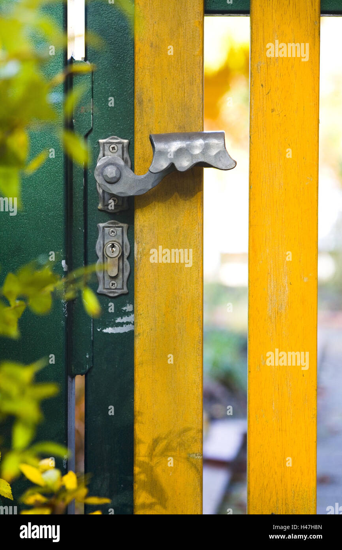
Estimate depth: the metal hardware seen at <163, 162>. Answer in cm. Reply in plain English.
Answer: That's 54.4 centimeters.
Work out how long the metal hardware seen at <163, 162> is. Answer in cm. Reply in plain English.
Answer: close to 12.5 centimeters
